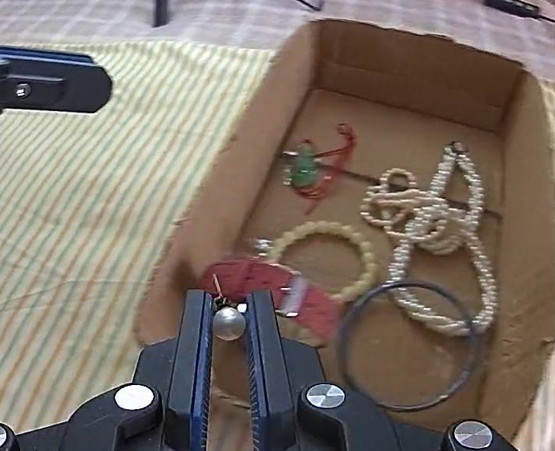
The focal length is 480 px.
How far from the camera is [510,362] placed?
0.675ft

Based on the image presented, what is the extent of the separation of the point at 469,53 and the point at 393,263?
0.512 feet

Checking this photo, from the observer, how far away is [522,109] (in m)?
0.292

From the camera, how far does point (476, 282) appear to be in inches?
10.14

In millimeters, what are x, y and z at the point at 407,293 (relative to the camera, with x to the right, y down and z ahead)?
(69, 36, 244)

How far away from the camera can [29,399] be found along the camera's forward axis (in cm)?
21.9

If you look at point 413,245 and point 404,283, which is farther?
point 413,245

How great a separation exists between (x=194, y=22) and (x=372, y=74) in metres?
0.202

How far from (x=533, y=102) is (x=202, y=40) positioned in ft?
0.942

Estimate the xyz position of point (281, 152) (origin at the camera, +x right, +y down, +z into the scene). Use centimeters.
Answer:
(0.3, -4.8, 31.5)

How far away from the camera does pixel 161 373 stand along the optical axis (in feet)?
0.292

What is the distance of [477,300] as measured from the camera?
0.250 m

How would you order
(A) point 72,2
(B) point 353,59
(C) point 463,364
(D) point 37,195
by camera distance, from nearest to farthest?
(C) point 463,364
(D) point 37,195
(B) point 353,59
(A) point 72,2

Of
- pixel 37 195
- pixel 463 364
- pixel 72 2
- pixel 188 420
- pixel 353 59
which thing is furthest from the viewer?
pixel 72 2

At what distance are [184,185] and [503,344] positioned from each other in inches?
8.42

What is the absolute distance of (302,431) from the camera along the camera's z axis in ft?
0.258

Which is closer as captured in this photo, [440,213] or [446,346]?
[446,346]

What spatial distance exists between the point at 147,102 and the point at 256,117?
0.130 metres

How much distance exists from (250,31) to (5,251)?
0.291 m

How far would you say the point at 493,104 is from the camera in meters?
0.314

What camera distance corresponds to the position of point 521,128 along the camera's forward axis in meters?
0.288

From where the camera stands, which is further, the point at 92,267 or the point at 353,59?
the point at 353,59

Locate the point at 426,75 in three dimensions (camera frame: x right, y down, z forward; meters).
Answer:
(0.109, -0.105, 0.320)
